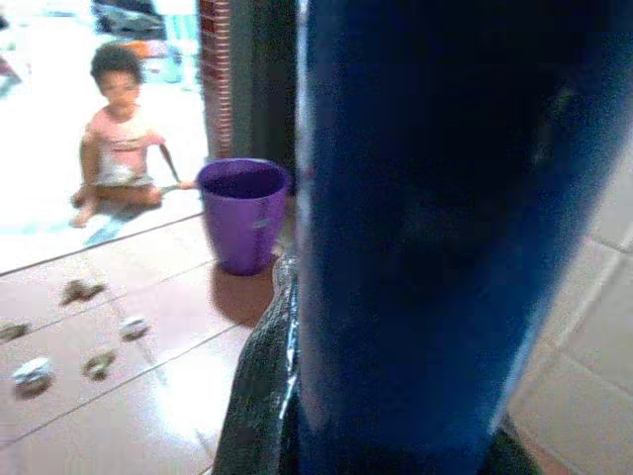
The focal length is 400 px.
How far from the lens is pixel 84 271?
1.126 metres

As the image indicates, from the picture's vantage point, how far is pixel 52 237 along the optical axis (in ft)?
3.996

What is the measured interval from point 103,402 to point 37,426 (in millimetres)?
118

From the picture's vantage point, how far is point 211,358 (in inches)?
37.98

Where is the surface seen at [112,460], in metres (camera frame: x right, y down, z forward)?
(-0.402, 0.432, 0.768)

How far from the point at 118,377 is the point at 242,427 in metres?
0.986

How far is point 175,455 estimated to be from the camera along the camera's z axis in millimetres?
788

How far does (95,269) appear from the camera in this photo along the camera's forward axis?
1141 mm

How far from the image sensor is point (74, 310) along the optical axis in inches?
39.88

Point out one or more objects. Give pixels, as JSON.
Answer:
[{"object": "handle", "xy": [445, 227]}]

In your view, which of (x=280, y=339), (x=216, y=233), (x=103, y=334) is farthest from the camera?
(x=216, y=233)

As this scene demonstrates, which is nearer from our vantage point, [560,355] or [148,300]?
[560,355]

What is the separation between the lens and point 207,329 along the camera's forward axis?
3.404 ft

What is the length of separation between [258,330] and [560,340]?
912mm

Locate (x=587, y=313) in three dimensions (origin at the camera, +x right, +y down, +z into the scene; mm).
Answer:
(508, 144, 752)

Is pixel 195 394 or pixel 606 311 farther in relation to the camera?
pixel 195 394

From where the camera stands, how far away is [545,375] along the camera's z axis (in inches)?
33.58

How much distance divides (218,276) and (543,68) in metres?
1.226
